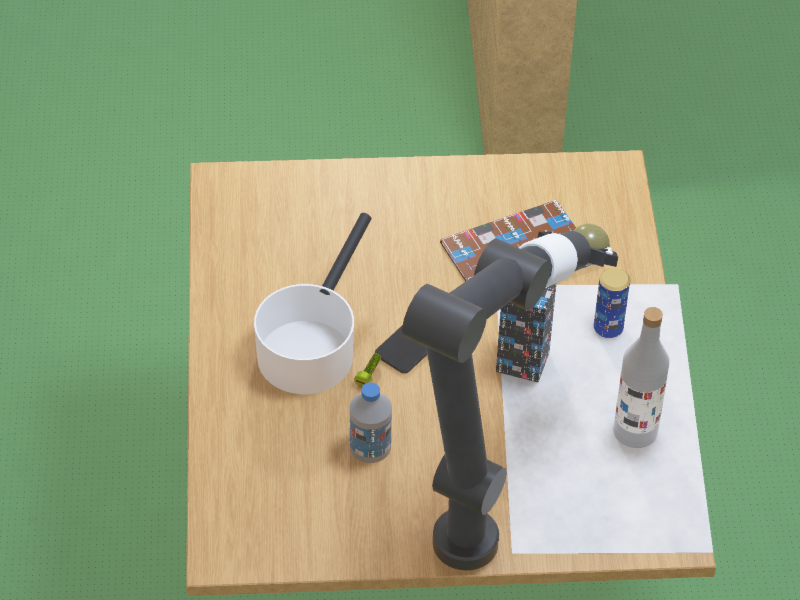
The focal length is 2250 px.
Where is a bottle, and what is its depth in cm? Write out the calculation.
Position in the image: (370, 424)
Endpoints: (350, 422), (391, 422)
Size in the image = 391 - 350 = 41 px
True size ~ 6.7 cm
Depth = focal length * true size / size in the image = 2250 * 6.7 / 41 = 367.7 cm
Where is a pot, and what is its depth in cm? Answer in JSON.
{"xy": [308, 329], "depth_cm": 392.4}
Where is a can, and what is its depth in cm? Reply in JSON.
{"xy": [611, 302], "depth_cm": 384.9}
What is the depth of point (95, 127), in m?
5.446
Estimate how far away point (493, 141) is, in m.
5.152
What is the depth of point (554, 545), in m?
3.635
